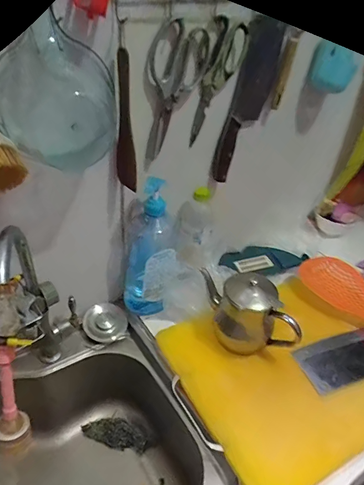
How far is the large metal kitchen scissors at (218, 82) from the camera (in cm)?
63.3
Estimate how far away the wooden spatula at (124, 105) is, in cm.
55.8
